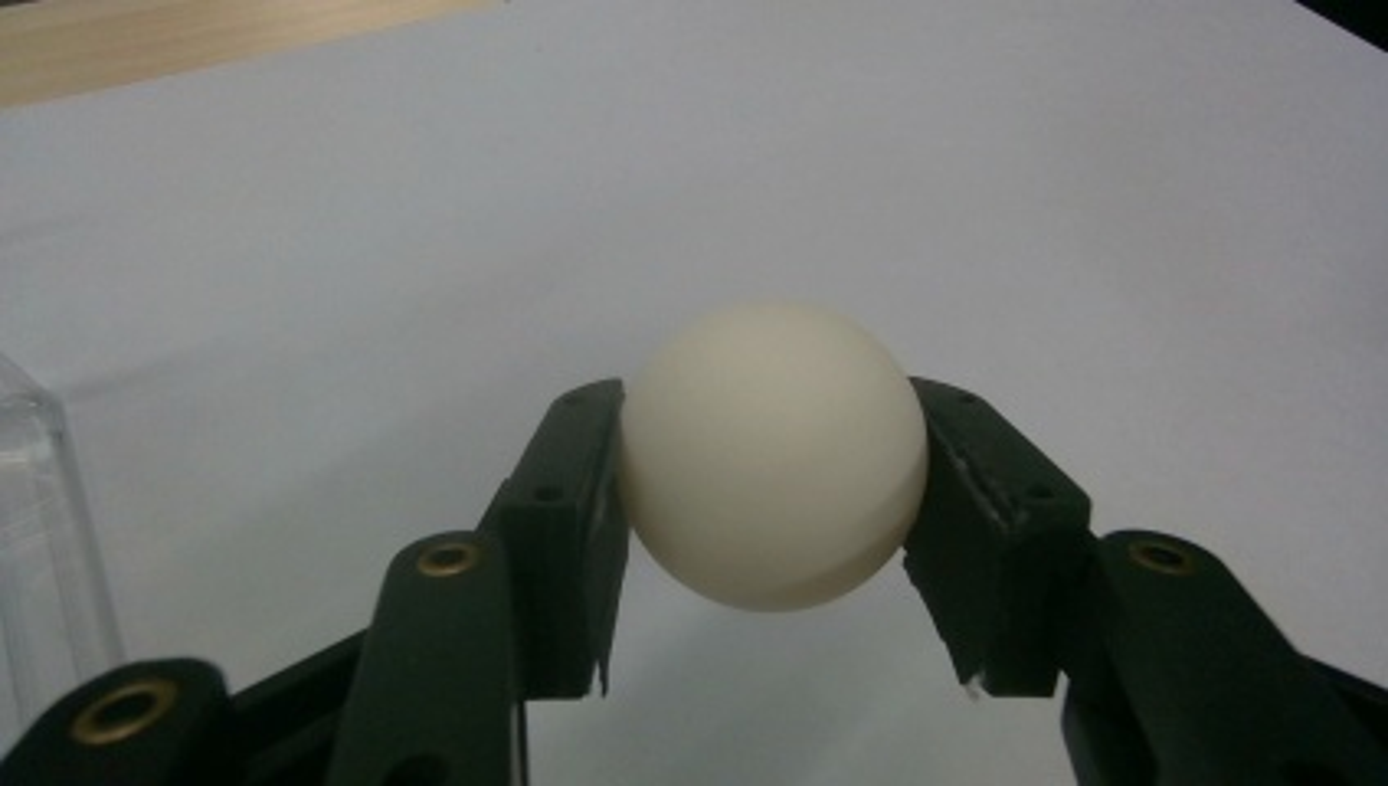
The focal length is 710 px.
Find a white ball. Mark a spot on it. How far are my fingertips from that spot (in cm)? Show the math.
Where the fingertips would meet: pixel (754, 440), depth ~ 11.4 cm
White ball: pixel (774, 420), depth ~ 7.0 cm
Forward = object depth - fingertip depth = 7.0 - 11.4 = -4.4 cm
Right of the fingertips ~ -0.2 cm
Down from the fingertips ~ -0.5 cm
Straight-line distance = sqrt(forward**2 + right**2 + down**2) = sqrt((-4.4)**2 + (-0.2)**2 + (-0.5)**2) = 4.4 cm
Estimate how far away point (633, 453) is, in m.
0.079
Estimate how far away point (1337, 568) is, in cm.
20.4
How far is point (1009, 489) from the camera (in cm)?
6.5
